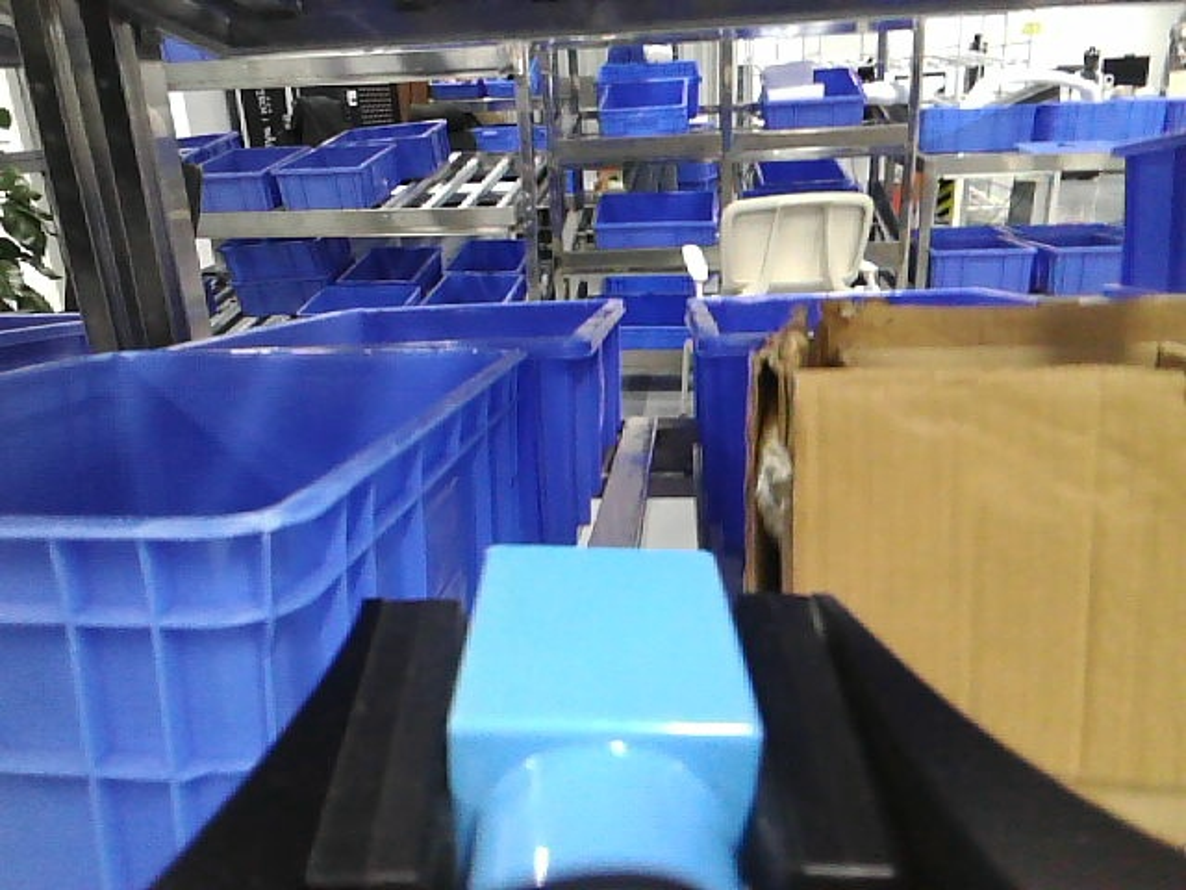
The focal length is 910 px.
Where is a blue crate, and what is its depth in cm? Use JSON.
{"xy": [199, 529], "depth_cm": 26.1}
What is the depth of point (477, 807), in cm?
8.7
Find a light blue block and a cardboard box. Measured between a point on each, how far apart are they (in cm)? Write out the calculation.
Light blue block: at (606, 727), depth: about 8.6 cm
Cardboard box: at (986, 499), depth: about 34.3 cm
Difference across the image: about 14.7 cm
Depth difference = 34.3 - 8.6 = 25.7 cm
Total distance = sqrt(difference across the image^2 + depth difference^2) = sqrt(14.7^2 + 25.7^2) = 29.6 cm
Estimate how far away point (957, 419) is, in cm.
34.1
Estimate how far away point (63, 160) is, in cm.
89.9
